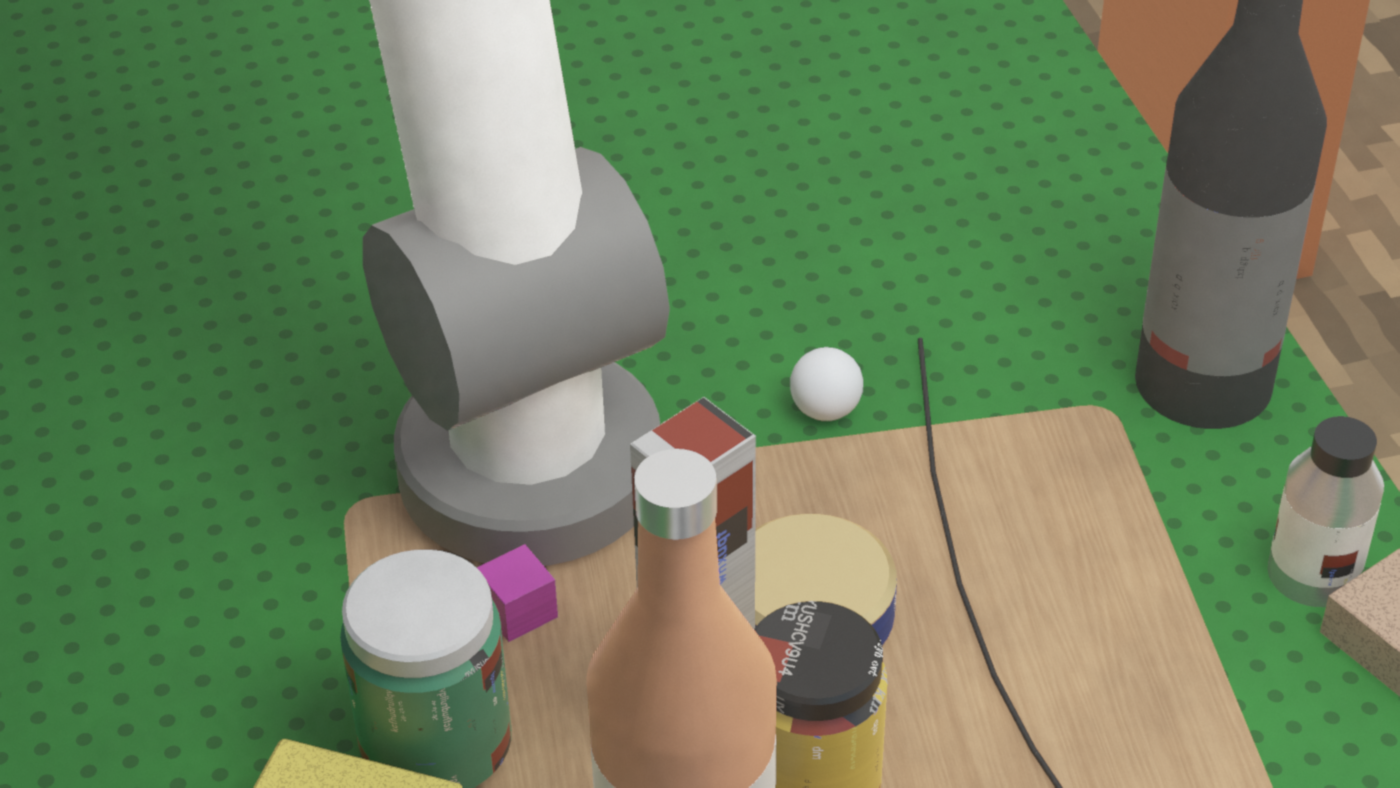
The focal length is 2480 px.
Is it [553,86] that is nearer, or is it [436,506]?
[553,86]

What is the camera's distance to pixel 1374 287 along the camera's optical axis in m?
2.610

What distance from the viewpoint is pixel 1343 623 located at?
1.227 metres

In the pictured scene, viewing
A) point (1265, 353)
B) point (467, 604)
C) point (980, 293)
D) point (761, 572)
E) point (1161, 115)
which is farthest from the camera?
point (1161, 115)

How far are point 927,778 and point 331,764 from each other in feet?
0.926

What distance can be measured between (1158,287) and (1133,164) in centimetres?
22.2

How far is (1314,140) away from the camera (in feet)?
4.040

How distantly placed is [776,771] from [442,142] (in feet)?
1.077

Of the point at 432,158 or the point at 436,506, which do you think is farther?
the point at 436,506

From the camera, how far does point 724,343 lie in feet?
4.618

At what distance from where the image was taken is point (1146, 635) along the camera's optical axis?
49.09 inches

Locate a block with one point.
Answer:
[521,592]

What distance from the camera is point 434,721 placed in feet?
3.717

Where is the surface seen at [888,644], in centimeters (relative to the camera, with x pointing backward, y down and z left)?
(-124.5, 12.6, -9.5)

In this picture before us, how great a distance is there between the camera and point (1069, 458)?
1.338 meters

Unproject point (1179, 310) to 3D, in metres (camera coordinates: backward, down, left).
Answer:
(-1.307, -0.044, -0.253)

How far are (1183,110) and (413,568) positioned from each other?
44.8cm

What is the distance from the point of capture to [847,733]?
1077mm
